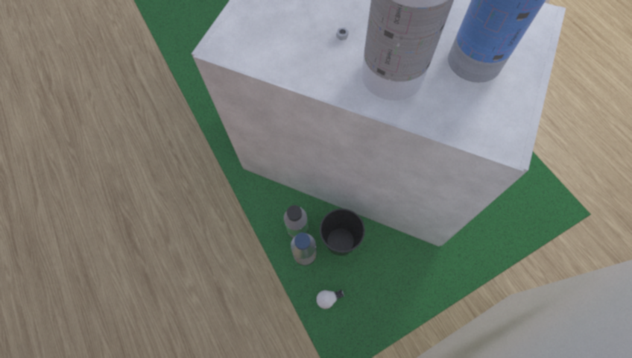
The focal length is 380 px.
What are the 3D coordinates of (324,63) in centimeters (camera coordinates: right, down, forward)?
(1.2, -16.6, 54.8)

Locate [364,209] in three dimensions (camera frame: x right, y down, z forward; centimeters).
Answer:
(10.4, 6.4, 80.9)

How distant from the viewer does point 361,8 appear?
1.937ft

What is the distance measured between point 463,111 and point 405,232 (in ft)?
1.245

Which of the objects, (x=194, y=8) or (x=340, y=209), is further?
(x=194, y=8)

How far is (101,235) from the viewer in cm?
147.3

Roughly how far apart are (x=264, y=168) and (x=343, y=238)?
9.18 inches

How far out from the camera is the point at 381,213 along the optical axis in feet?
2.602

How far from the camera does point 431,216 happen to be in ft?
2.304

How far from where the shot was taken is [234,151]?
924mm

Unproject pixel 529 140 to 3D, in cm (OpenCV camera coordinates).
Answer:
(27.5, -4.9, 49.0)

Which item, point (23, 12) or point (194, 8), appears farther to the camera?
point (23, 12)

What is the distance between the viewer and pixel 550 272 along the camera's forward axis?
1383 millimetres

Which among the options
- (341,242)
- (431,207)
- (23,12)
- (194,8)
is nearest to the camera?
(431,207)

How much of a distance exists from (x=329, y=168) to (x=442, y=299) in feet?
1.182

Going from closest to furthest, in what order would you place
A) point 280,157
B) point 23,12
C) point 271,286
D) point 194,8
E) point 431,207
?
1. point 431,207
2. point 280,157
3. point 194,8
4. point 271,286
5. point 23,12

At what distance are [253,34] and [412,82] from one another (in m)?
0.252

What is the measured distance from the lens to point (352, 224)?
31.40 inches

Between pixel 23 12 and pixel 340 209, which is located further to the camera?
pixel 23 12

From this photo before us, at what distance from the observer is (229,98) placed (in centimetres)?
62.5

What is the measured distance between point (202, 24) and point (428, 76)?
2.625 feet

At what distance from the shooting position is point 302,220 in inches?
29.89

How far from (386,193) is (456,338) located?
73.5 centimetres
